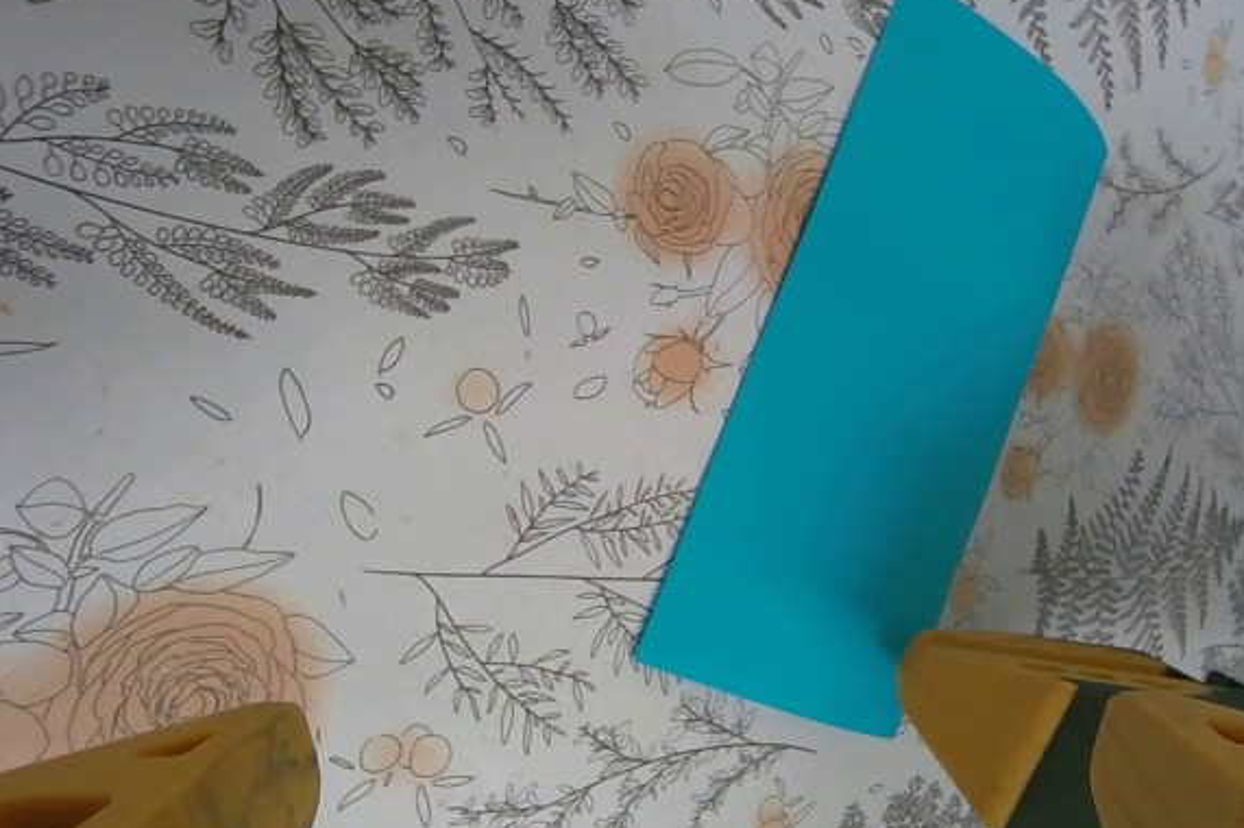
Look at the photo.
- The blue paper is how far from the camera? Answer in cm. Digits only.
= 23.5
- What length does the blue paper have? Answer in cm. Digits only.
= 20.6
